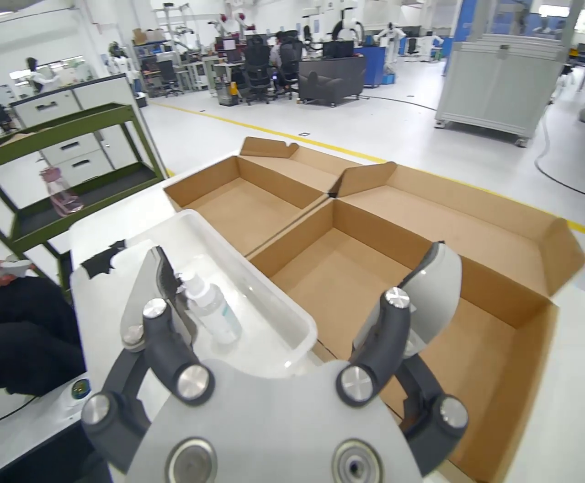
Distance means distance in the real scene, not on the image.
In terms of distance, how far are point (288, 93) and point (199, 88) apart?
256.5 cm

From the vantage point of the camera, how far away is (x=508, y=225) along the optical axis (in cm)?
37.9

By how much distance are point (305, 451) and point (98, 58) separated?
7.004 meters

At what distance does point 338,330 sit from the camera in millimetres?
293

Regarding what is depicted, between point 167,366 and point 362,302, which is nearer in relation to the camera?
point 167,366

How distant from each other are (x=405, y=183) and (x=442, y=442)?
0.531 meters

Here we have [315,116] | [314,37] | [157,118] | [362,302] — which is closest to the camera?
[362,302]

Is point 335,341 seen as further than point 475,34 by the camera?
No

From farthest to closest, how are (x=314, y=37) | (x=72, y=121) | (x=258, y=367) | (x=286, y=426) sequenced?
1. (x=314, y=37)
2. (x=72, y=121)
3. (x=258, y=367)
4. (x=286, y=426)

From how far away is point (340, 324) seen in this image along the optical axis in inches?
11.78

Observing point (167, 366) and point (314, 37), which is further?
point (314, 37)

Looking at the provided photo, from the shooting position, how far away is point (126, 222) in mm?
536

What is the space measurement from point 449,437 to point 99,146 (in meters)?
2.226

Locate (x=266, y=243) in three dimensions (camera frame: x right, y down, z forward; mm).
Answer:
(-32, 15, 341)

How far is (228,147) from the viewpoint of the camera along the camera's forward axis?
237.9 cm

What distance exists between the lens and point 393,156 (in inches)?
74.62

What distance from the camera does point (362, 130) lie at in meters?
2.431

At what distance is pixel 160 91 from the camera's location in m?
5.046

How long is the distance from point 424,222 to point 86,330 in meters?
0.487

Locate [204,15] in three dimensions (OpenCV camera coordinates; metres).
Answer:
(-1.940, -5.174, 4.813)

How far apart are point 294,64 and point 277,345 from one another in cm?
431.7

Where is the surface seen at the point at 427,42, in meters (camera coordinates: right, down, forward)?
(3.234, -4.388, 4.607)

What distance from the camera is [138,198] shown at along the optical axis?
612mm
